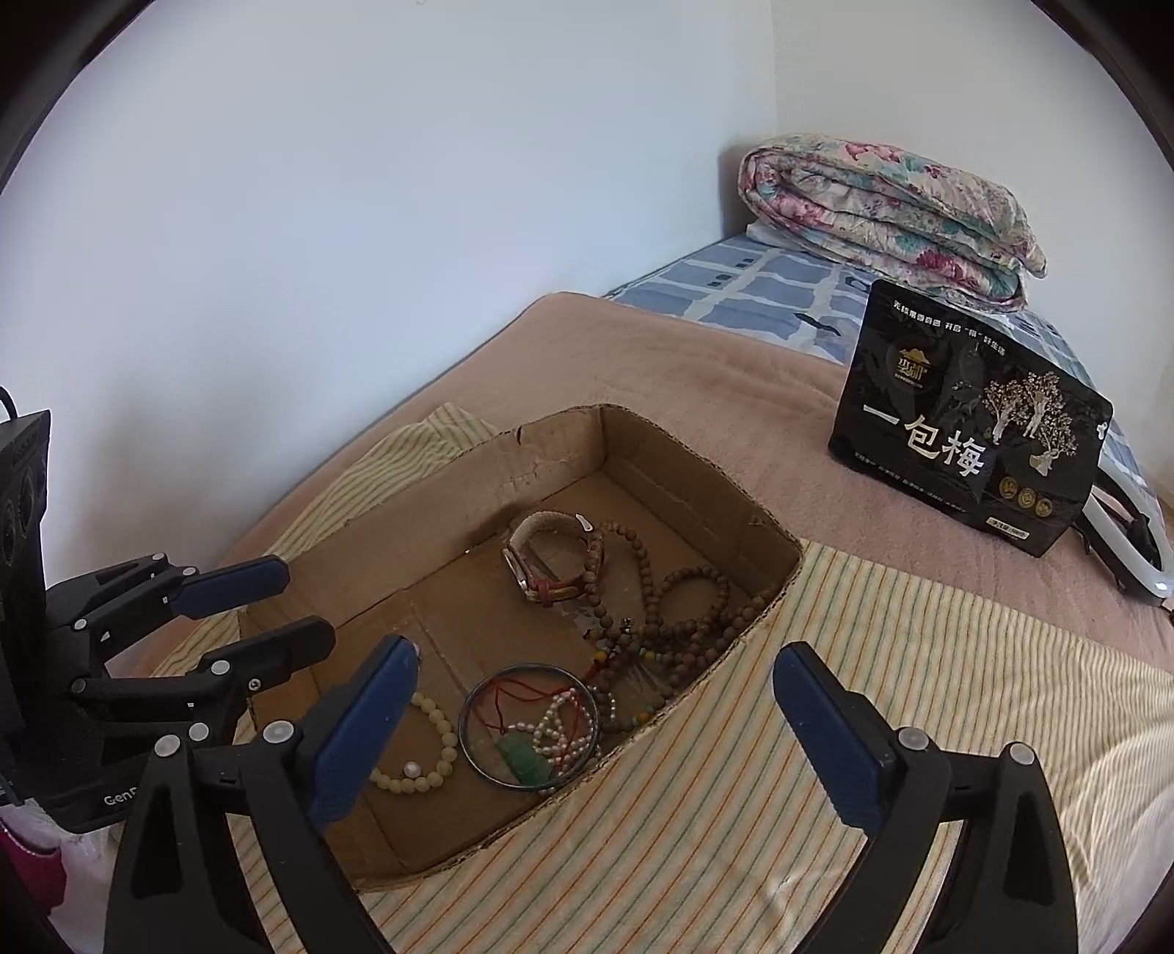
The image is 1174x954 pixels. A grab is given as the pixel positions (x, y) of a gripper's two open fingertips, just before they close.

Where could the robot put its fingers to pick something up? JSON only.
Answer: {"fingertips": [[485, 556], [630, 583]]}

